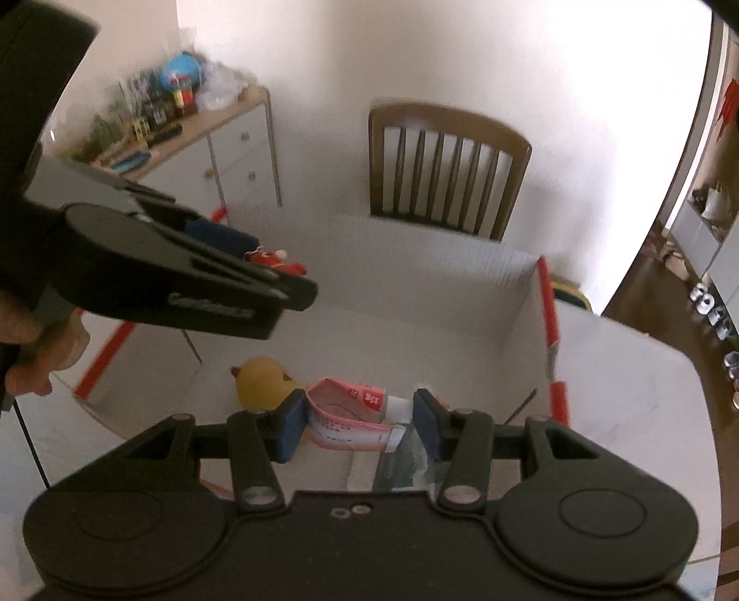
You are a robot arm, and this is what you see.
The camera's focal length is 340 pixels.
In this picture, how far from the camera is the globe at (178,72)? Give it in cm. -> 72.9 cm
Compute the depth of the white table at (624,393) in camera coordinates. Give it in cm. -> 27.0 cm
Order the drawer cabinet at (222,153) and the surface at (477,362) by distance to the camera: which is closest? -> the surface at (477,362)
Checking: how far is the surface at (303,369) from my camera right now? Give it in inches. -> 11.5 in
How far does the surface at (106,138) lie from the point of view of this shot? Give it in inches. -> 23.4 in
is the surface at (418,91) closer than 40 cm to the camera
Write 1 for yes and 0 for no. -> 0
